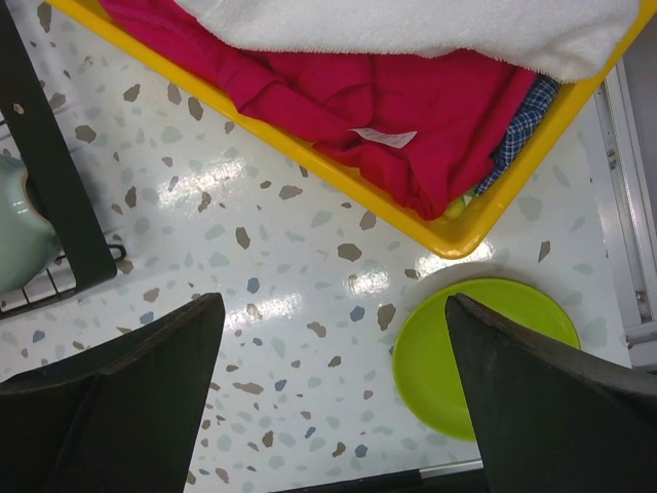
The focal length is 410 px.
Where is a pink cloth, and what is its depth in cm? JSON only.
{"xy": [459, 98], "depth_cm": 26.0}
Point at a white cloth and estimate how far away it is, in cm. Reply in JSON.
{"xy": [565, 40], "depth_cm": 22.2}
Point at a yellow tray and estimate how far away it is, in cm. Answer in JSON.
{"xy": [455, 238], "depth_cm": 28.5}
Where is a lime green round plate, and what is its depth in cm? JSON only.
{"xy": [427, 380], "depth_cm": 35.8}
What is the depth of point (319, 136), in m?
0.28
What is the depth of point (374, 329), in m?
0.37
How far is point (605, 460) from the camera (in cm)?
6.3
